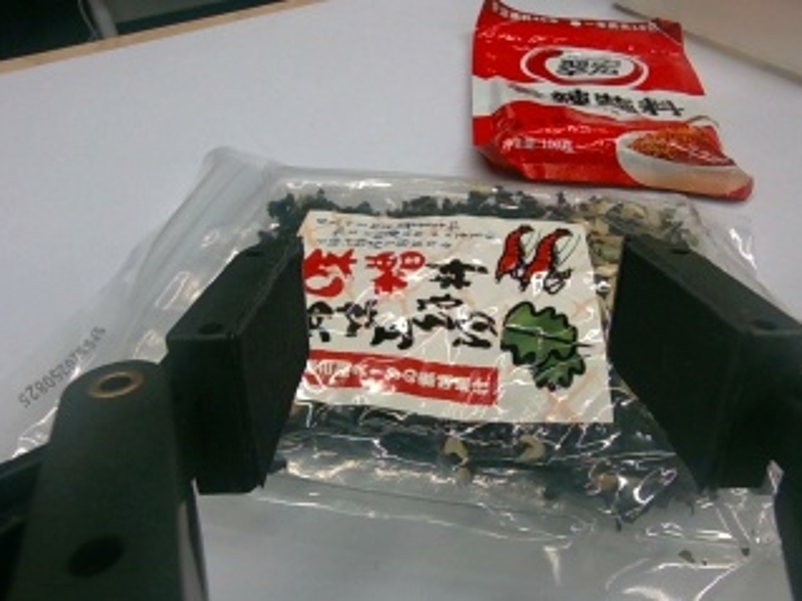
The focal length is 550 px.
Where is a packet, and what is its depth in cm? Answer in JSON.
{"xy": [634, 96], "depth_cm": 35.5}
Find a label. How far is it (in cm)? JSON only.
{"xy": [456, 313], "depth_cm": 19.5}
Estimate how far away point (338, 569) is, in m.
0.150
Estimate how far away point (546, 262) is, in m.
0.213
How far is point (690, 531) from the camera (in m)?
0.152
